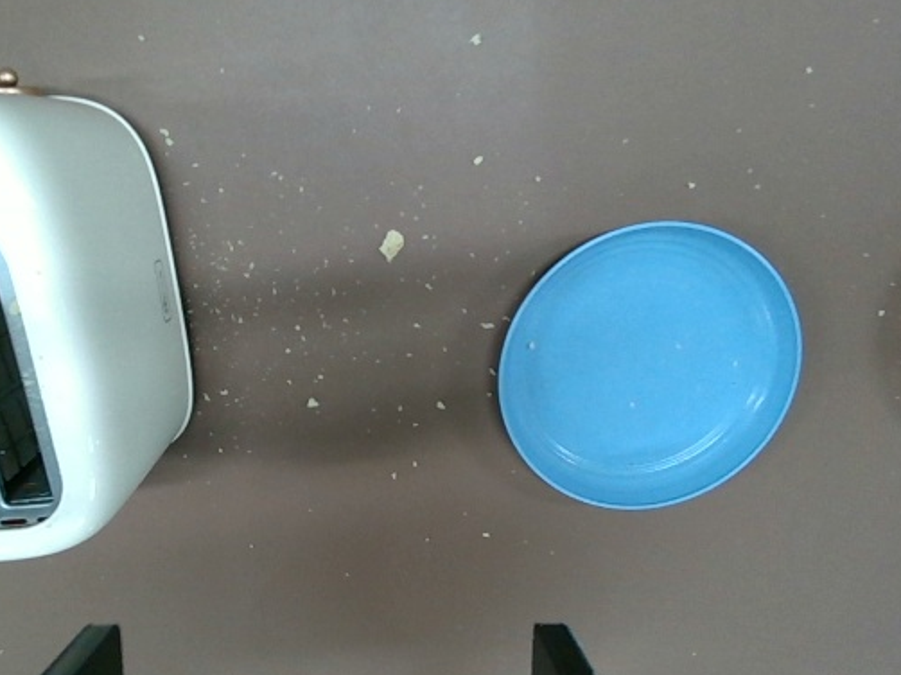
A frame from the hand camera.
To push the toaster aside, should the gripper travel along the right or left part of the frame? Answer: Left.
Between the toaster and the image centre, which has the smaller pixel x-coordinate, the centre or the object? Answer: The object.
